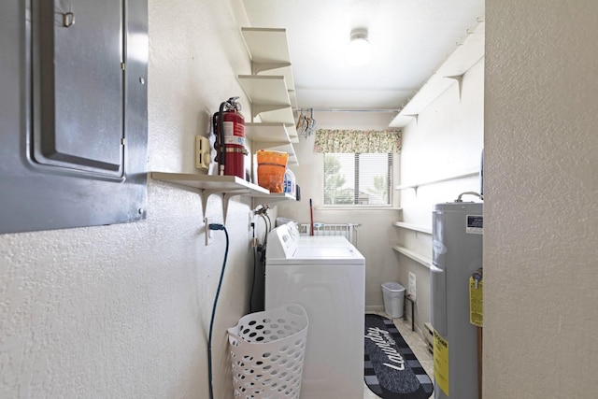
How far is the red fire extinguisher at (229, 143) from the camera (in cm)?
103.7
